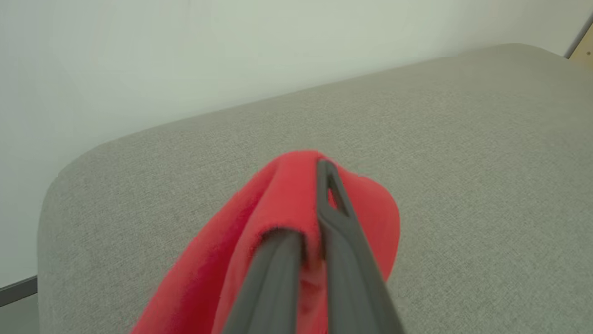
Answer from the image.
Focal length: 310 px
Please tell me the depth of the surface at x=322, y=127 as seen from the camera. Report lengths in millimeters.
Its depth is about 396 millimeters.

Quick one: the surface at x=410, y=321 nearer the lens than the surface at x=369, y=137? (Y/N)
Y

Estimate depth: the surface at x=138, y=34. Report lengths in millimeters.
The depth is 347 millimeters.

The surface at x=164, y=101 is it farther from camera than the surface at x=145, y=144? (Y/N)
Y

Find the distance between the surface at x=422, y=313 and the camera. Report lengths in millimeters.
The surface at x=422, y=313 sits about 245 millimeters away.

